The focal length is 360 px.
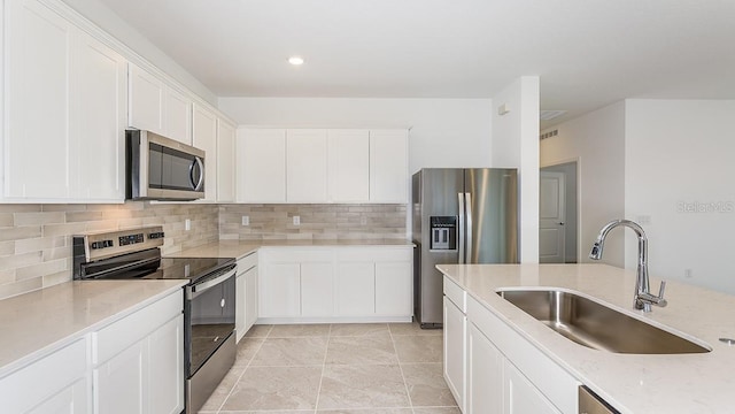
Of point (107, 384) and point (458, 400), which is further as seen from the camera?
point (458, 400)

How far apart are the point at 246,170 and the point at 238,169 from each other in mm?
85

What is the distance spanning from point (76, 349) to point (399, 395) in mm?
1885

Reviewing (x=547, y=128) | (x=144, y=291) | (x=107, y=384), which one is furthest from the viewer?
(x=547, y=128)

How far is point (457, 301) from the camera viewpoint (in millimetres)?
2092

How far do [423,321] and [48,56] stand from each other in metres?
3.38

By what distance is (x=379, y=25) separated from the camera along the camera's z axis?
254 cm

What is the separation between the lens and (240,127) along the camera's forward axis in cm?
396

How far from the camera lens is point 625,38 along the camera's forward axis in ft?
9.05

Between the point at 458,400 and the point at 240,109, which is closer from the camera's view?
the point at 458,400

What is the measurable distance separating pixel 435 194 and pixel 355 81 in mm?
1425

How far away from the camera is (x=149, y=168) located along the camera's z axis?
2.12 metres

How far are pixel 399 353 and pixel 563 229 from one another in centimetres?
510

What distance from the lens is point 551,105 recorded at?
462cm

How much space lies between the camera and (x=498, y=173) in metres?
3.62

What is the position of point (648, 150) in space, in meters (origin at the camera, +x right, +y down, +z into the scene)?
(3.49, -0.71, 4.48)

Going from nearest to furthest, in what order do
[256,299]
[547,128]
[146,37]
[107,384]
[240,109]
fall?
1. [107,384]
2. [146,37]
3. [256,299]
4. [240,109]
5. [547,128]

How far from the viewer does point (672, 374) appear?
0.94 metres

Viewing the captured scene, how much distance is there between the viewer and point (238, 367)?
2.87 meters

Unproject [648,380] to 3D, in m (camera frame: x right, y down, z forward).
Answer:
(0.71, 0.44, 0.91)

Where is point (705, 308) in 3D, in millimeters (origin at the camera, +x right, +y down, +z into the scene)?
(1405, 422, 1497)

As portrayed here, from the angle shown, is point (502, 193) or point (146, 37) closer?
point (146, 37)

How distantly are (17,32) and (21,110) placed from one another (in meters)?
0.30
